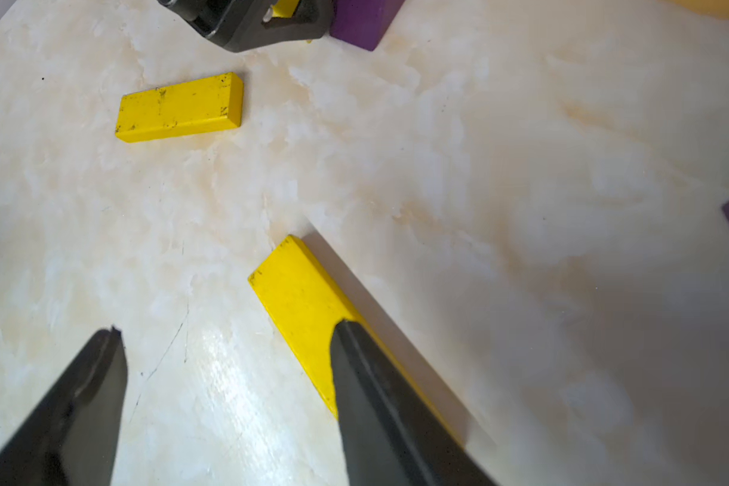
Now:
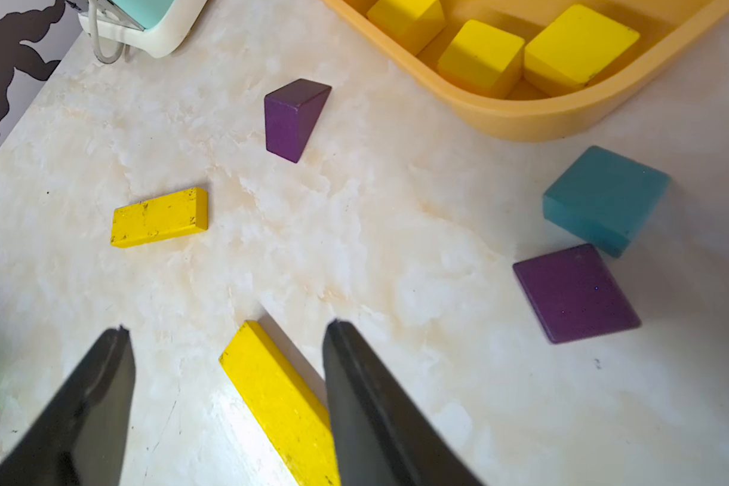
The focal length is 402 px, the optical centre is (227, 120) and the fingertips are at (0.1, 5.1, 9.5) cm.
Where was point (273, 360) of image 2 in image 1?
[326, 286]
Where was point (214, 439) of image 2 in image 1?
[231, 374]
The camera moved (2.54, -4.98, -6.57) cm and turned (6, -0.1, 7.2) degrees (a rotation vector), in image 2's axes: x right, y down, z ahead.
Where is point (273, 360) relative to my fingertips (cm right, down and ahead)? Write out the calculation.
In image 1: (326, 286)
Lens distortion: small
With the camera's turn undone = (326, 286) rotated by (-6, 0.1, -7.2) degrees = (355, 323)
Parallax in x = 355 - 273 = 82 px
Pixels from centre = 355 - 227 = 128 px
Depth = (focal length · move right - pixels from centre · move ahead) / parallax = (402 · 2.54 - 128 · (-6.57)) / 82 = (1021.08 - (-840.96)) / 82 = 1862.04 / 82 = 22.7 cm
Right of the camera ≈ 2.6 cm
Down from the camera ≈ 12.6 cm
From the fingertips = (right, down, depth) - fingertips = (2.6, 12.6, 22.7) - (0.1, 5.1, 9.5) = (2.5, 7.5, 13.2) cm
Between the fingers? no
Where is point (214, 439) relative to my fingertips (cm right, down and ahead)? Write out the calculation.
In image 1: (231, 374)
Lens distortion: small
With the camera's turn undone = (231, 374) rotated by (-6, 0.1, -7.2) degrees = (269, 434)
Parallax in x = 269 - 214 = 55 px
Pixels from centre = 269 - 227 = 42 px
Depth = (focal length · move right - pixels from centre · move ahead) / parallax = (402 · 2.54 - 42 · (-6.57)) / 55 = (1021.08 - (-275.94)) / 55 = 1297.02 / 55 = 23.6 cm
Right of the camera ≈ -0.8 cm
Down from the camera ≈ 17.5 cm
From the fingertips = (right, down, depth) - fingertips = (-0.8, 17.5, 23.6) - (0.1, 5.1, 9.5) = (-0.9, 12.4, 14.1) cm
Between the fingers? no
